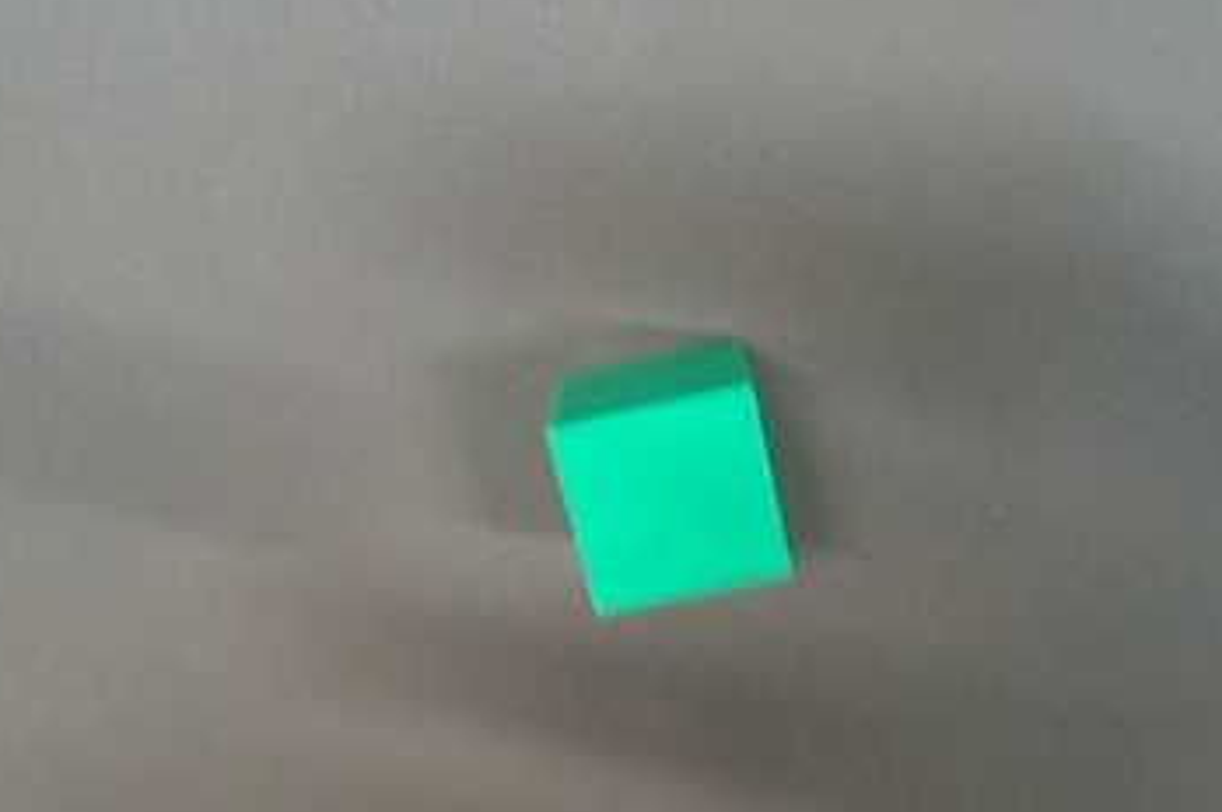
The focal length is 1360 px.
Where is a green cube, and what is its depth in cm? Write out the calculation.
Pixel: (653, 439)
Edge pixels: (640, 363), (692, 595)
Apparent span = √((692 − 640)² + (595 − 363)²) = 238 px
True span ≈ 4.0 cm
Depth = focal length × true span ÷ apparent span = 1360 × 4.0 ÷ 238 = 22.9 cm
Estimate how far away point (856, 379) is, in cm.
24.1
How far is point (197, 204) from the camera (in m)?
0.240
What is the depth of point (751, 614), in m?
0.257
